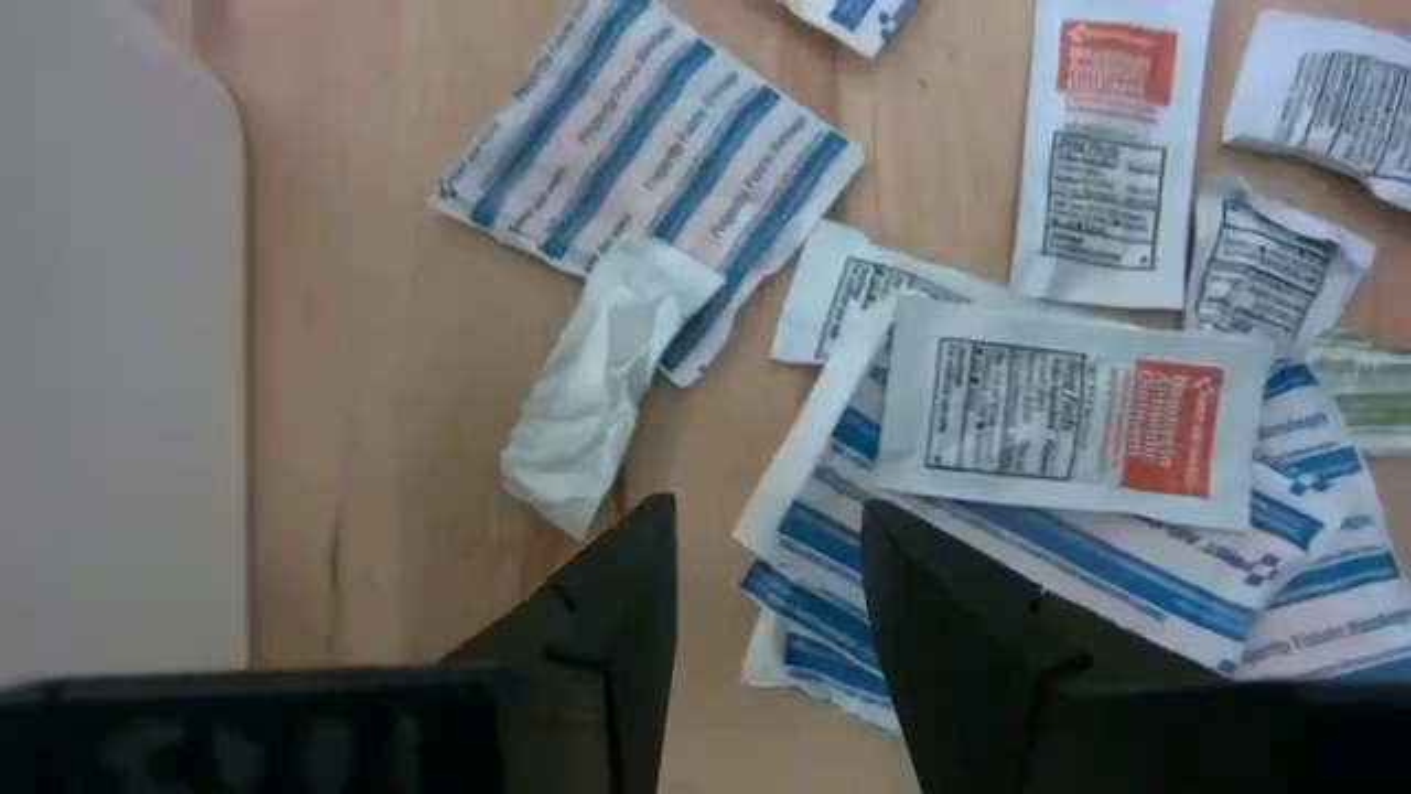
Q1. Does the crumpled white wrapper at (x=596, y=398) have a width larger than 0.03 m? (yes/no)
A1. no

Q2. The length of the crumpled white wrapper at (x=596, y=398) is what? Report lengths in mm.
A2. 55 mm

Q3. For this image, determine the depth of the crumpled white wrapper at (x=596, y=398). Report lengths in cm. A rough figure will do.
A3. 13 cm

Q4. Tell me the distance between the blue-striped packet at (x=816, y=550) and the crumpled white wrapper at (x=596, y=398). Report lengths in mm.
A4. 49 mm

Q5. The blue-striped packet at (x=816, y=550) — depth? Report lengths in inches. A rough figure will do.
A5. 5 in

